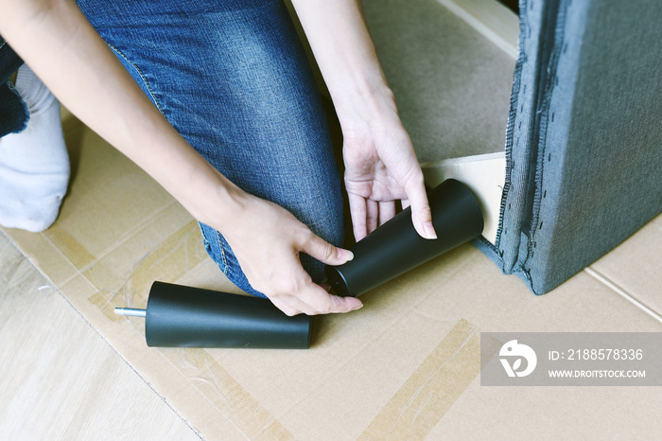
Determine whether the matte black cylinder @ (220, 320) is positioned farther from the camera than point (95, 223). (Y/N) N
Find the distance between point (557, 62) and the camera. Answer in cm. ~66 cm
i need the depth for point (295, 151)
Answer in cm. ~83 cm
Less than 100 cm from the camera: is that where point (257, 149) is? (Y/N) Y
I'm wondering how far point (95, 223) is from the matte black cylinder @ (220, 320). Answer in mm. ~236 mm
